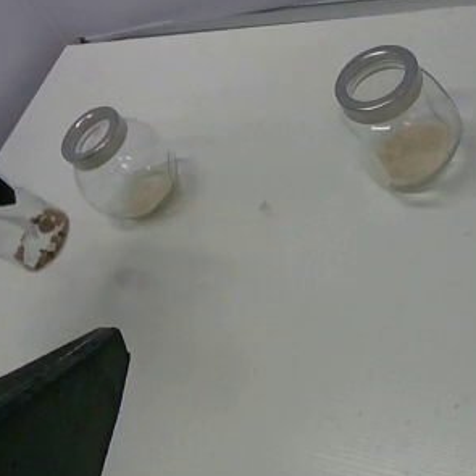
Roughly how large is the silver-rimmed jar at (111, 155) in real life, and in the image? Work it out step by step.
True size: about 11.7 cm
Edges: (79, 118), (157, 209)
Size in pixels = sqrt((157 - 79)^2 + (209 - 118)^2) = 120 px
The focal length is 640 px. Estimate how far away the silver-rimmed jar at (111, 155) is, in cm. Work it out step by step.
Depth = focal length * true size / size in pixels = 640 * 11.7 / 120 = 62.4 cm
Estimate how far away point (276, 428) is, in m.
0.49
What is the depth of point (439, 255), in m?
0.51
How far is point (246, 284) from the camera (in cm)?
57.6
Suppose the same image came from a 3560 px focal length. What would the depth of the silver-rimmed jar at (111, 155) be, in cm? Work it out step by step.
Depth = focal length * true size / size in pixels = 3560 * 11.7 / 120 = 347.1 cm
